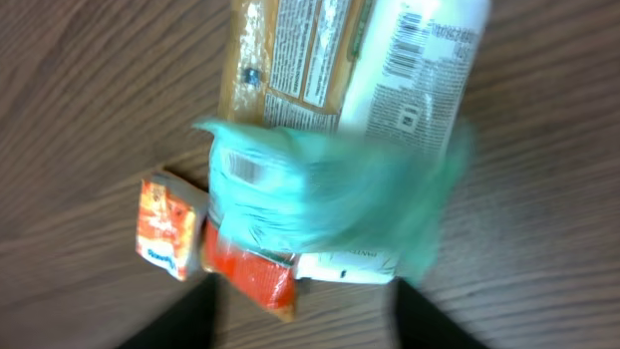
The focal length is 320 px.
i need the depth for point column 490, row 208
0.200 m
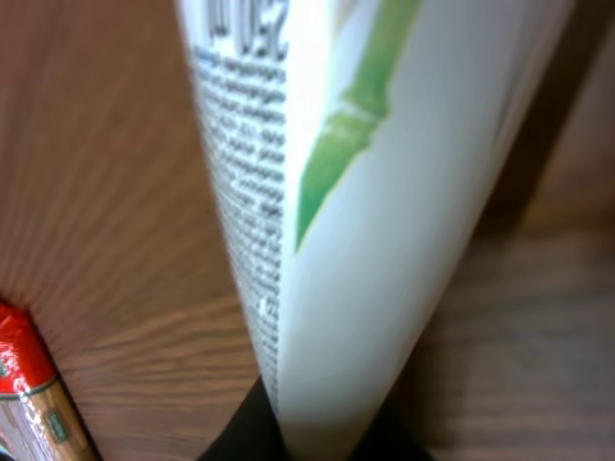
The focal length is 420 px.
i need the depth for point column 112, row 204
0.183 m
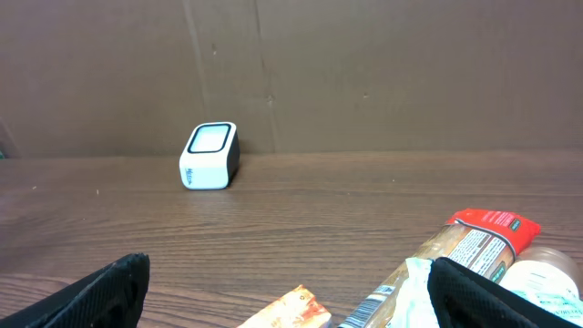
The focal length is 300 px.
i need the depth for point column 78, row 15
0.628 m
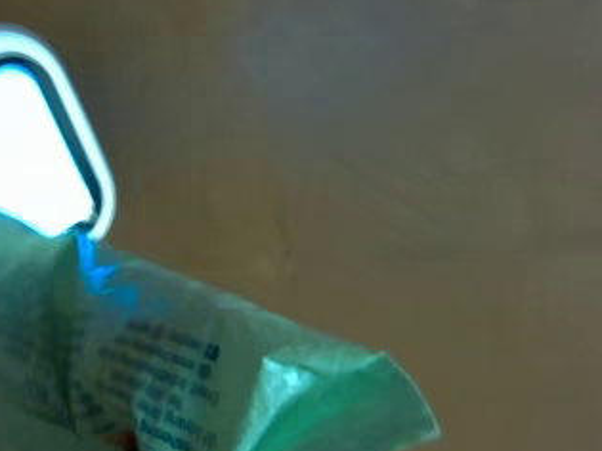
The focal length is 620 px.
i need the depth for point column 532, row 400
0.295 m
